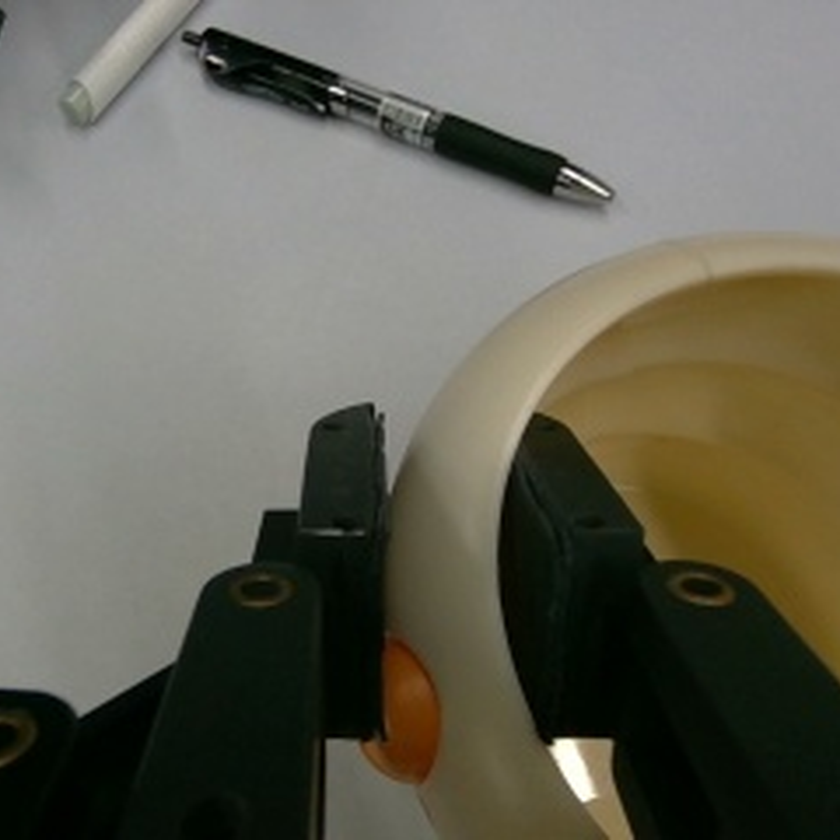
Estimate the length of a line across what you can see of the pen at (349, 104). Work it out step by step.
Actual span ≈ 13.7 cm
Endpoints: (197, 49), (608, 198)
Span in pixels = √((608 − 197)² + (198 − 49)²) = 437 px
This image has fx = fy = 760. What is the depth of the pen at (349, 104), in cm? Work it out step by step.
Distance = focal length × actual span ÷ span in pixels = 760 × 13.7 ÷ 437 = 23.8 cm
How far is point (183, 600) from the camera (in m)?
0.181
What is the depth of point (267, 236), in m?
0.221
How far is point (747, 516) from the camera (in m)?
0.157
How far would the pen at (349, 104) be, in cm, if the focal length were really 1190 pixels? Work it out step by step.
Distance = focal length × actual span ÷ span in pixels = 1190 × 13.7 ÷ 437 = 37.3 cm
